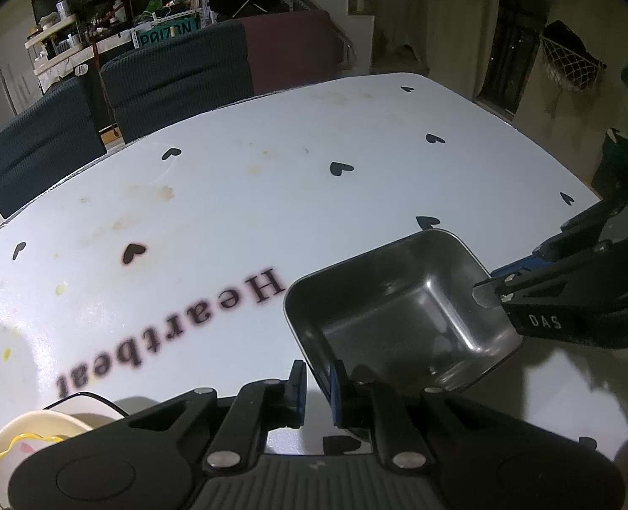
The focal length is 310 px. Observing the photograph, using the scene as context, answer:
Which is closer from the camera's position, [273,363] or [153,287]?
[273,363]

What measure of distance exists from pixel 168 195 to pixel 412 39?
300.8 cm

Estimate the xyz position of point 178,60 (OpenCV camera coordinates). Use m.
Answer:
(-0.329, -0.493, 0.621)

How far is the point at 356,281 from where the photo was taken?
19.9 centimetres

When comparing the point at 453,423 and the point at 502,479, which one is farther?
the point at 453,423

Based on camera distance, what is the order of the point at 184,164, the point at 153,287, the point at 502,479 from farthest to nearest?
the point at 184,164 > the point at 153,287 > the point at 502,479

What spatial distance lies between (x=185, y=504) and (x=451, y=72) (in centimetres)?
307.3

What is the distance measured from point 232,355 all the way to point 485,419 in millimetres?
165

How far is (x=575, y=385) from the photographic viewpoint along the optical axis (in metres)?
0.169

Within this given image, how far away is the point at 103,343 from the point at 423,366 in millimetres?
237

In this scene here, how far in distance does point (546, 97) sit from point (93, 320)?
8.279 feet

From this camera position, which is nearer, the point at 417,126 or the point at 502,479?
the point at 502,479

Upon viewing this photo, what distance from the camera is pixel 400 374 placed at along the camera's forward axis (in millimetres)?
185

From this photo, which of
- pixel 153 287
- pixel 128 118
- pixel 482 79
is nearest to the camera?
pixel 153 287

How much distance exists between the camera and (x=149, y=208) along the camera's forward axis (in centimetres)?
30.0

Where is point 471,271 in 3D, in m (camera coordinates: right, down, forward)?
(0.102, 0.008, 0.188)

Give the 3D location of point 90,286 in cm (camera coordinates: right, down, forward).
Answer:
(-20.3, 2.2, 23.4)

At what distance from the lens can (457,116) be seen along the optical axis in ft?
1.435

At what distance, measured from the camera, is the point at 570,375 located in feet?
0.575

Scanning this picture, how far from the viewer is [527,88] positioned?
168.7 centimetres

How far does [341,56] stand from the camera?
196.1 centimetres

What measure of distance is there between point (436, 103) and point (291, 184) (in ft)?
1.097

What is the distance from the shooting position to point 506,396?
0.567 ft
